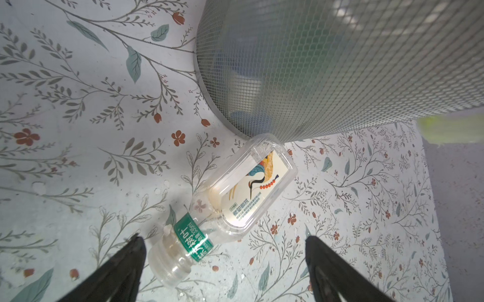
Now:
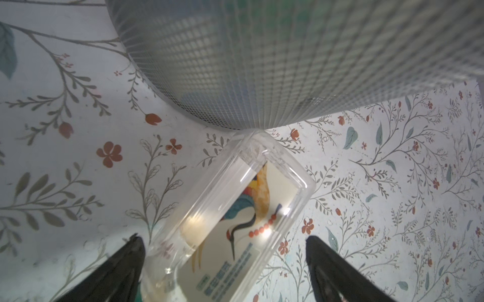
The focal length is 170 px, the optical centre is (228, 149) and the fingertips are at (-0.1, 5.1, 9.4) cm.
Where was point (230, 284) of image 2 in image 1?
[247, 212]
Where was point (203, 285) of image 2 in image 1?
[233, 208]
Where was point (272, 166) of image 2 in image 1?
[275, 153]
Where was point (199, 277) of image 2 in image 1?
[231, 203]
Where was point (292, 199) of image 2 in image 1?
[284, 174]
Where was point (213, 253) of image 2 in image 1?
[240, 192]
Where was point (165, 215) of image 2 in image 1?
[203, 184]
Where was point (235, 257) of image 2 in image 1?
[251, 197]
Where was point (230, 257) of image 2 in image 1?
[249, 196]
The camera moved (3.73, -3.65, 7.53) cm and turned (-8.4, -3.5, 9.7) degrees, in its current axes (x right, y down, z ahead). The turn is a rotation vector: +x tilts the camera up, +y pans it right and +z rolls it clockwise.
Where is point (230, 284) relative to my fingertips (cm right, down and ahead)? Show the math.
Same point in image 1: (247, 212)
Lens distortion: small
With the camera's turn undone = (247, 212) rotated by (8.4, 3.5, -9.7) degrees = (265, 181)
Disparity in y = 181 − 284 = -103 px
Pixels from centre = 181 − 149 = 32 px
Depth = (focal length × move down − pixels from centre × move ahead) ÷ disparity = (170 × (-3.65) − 32 × 7.53) ÷ (-103) = (-620.5 − 240.96) ÷ (-103) = -861.46 ÷ (-103) = 8.4 cm
Right of the camera ≈ 0.2 cm
Down from the camera ≈ 6.2 cm
Offset = (right, down, depth) − fingertips = (0.2, 6.2, 8.4) − (-0.1, 5.1, 9.4) = (0.3, 1.1, -1.0) cm
Between the fingers? yes
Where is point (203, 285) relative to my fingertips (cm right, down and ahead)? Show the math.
Same point in image 1: (233, 208)
Lens distortion: small
With the camera's turn undone = (233, 208) rotated by (8.4, 3.5, -9.7) degrees = (251, 179)
Disparity in y = 179 − 285 = -106 px
Pixels from centre = 179 − 149 = 30 px
Depth = (focal length × move down − pixels from centre × move ahead) ÷ disparity = (170 × (-3.65) − 30 × 7.53) ÷ (-106) = (-620.5 − 225.9) ÷ (-106) = -846.4 ÷ (-106) = 8.0 cm
Right of the camera ≈ -1.1 cm
Down from the camera ≈ 6.0 cm
Offset = (right, down, depth) − fingertips = (-1.1, 6.0, 8.0) − (-0.1, 5.1, 9.4) = (-1.0, 0.9, -1.4) cm
Between the fingers? yes
